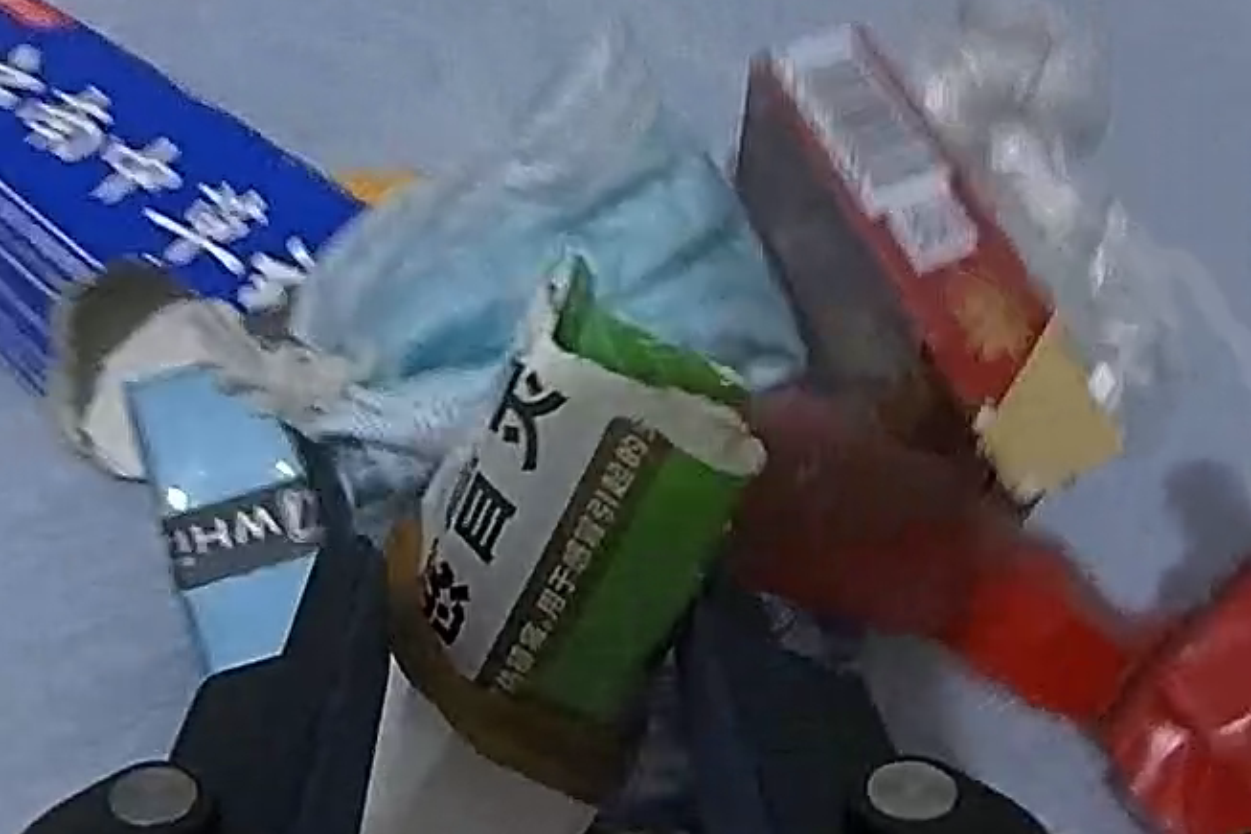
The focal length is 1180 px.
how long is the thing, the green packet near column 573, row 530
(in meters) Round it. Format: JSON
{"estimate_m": 0.04}
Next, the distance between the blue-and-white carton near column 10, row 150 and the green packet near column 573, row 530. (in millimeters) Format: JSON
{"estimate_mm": 126}
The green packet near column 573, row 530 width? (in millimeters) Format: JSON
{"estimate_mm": 28}
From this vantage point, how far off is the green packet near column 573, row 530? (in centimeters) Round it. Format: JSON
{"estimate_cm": 12}
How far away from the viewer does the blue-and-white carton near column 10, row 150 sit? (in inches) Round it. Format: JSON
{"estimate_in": 7}
